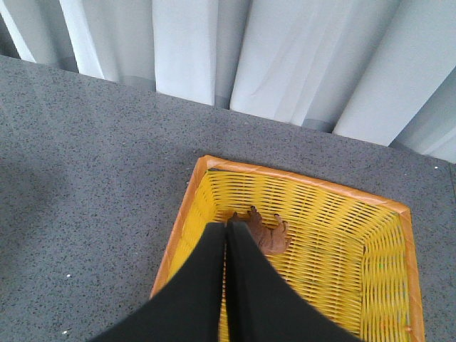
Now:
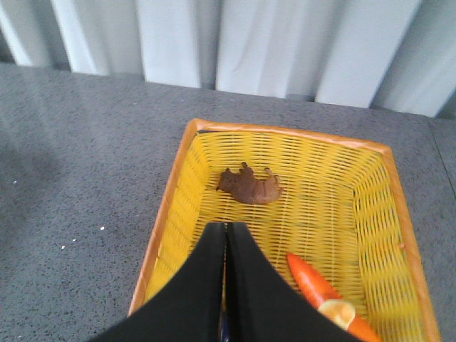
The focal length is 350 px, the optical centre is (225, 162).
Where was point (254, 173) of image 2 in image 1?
[262, 218]
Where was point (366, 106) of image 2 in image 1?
[387, 145]
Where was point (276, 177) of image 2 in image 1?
[284, 223]
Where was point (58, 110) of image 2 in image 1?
[61, 118]
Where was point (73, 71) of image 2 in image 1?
[80, 73]
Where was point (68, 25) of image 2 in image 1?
[77, 28]
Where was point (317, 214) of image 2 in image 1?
[323, 270]
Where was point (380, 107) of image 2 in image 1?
[401, 146]
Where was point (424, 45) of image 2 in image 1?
out of view
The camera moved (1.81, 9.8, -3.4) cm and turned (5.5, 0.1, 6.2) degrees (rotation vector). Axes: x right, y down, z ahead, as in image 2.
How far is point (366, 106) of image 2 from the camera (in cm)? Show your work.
In image 1: (387, 145)
Lens distortion: small
Without the rotation = (387, 145) rotated by (-5.5, -0.1, -6.2) degrees = (385, 161)
Disparity in y = 161 - 106 = 55 px
Pixels from centre = 161 - 162 = -1 px
Depth = (focal length * move down - pixels from centre * move ahead) / disparity = (350 * 9.8 - (-1) * (-3.4)) / 55 = (3430 - 3.4) / 55 = 3426.6 / 55 = 62.3 cm
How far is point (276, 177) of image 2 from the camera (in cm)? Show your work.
In image 1: (284, 223)
Lens distortion: small
Without the rotation = (284, 223) rotated by (-5.5, -0.1, -6.2) degrees = (293, 251)
Disparity in y = 251 - 177 = 74 px
Pixels from centre = 251 - 162 = 89 px
Depth = (focal length * move down - pixels from centre * move ahead) / disparity = (350 * 9.8 - 89 * (-3.4)) / 74 = (3430 - (-302.6)) / 74 = 3732.6 / 74 = 50.4 cm
